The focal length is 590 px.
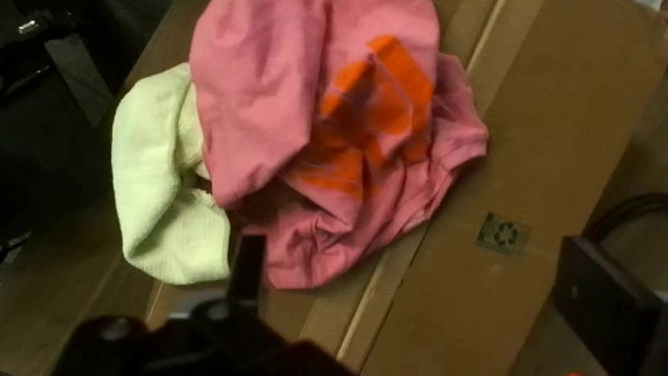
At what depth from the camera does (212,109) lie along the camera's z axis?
0.43m

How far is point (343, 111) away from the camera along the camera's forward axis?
46.7cm

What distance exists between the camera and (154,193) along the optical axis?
18.27 inches

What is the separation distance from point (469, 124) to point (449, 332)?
207mm

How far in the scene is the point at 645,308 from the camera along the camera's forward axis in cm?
12.8

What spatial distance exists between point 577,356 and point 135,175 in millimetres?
773

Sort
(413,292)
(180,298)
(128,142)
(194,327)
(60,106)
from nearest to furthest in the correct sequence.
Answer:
(194,327), (128,142), (180,298), (413,292), (60,106)

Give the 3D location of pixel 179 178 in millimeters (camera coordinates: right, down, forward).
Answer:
(-126, -8, 478)

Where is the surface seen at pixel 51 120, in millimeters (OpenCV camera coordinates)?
(-299, -72, 611)

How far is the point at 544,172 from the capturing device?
553 millimetres

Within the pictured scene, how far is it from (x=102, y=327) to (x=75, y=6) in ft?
3.85

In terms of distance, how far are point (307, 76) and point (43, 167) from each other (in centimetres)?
35.2

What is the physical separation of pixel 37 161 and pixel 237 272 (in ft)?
1.87

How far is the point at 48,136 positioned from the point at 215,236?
26.3cm

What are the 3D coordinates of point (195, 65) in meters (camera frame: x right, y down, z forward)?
(-0.102, -0.091, 0.431)

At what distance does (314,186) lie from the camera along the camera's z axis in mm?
466

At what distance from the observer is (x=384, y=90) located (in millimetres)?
462

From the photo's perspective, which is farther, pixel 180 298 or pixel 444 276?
pixel 444 276

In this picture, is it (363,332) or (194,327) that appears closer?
(194,327)

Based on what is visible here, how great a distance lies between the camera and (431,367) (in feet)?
1.93

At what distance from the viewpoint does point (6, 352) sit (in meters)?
0.78

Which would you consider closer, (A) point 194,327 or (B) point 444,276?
(A) point 194,327

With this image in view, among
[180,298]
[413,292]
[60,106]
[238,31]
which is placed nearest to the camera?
[238,31]
